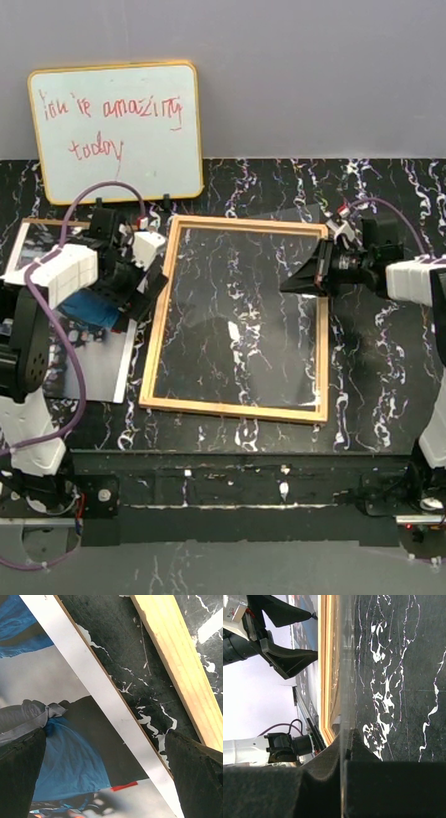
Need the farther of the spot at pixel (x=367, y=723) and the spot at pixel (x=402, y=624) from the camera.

spot at pixel (x=367, y=723)

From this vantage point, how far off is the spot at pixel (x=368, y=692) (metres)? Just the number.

0.255

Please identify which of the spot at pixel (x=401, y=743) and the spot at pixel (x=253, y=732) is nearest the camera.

spot at pixel (x=401, y=743)

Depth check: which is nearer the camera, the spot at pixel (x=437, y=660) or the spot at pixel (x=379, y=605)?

spot at pixel (x=437, y=660)

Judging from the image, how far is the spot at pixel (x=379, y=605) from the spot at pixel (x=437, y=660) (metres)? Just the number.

0.093

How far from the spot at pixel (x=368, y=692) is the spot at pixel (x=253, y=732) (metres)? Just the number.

0.807

